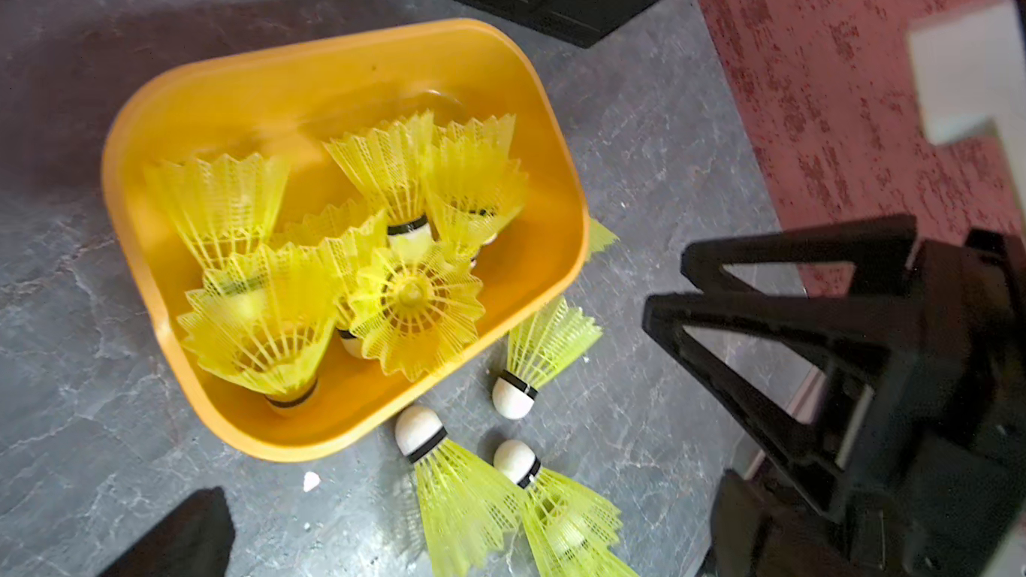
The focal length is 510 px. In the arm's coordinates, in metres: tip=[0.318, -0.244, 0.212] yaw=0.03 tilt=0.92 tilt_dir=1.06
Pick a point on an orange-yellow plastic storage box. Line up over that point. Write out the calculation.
Orange-yellow plastic storage box: at (277, 100)
Spot straight below the gripper: (282, 442)
Gap right in the image ≈ -0.009 m
Gap up in the image ≈ 0.153 m
Image right, in the arm's axes = (cos(yaw), sin(yaw)) = (cos(0.03), sin(0.03)) = (1.000, 0.030)
Image up, in the arm's axes = (-sin(yaw), cos(yaw)) = (-0.030, 1.000)
Move = gap right × image right + gap up × image up = -0.009 × (1.000, 0.030) + 0.153 × (-0.030, 1.000) = (-0.014, 0.153) m
Target = tip + move = (0.318, -0.244) + (-0.014, 0.153) = (0.304, -0.091) m
Length of the move = √((-0.014)² + 0.153²) = 0.154 m
Lined up before the move (within 0.02 m)? 0.154 ≥ 0.02, so no
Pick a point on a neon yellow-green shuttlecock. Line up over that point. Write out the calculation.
Neon yellow-green shuttlecock: at (217, 200)
Spot straight below the gripper: (282, 442)
Gap right in the image ≈ -0.033 m
Gap up in the image ≈ 0.092 m
Image right, in the arm's axes = (cos(yaw), sin(yaw)) = (cos(0.03), sin(0.03)) = (1.000, 0.030)
Image up, in the arm's axes = (-sin(yaw), cos(yaw)) = (-0.030, 1.000)
Move = gap right × image right + gap up × image up = -0.033 × (1.000, 0.030) + 0.092 × (-0.030, 1.000) = (-0.036, 0.091) m
Target = tip + move = (0.318, -0.244) + (-0.036, 0.091) = (0.282, -0.153) m
Length of the move = √((-0.036)² + 0.091²) = 0.098 m
Lined up before the move (within 0.02 m)? 0.098 ≥ 0.02, so no
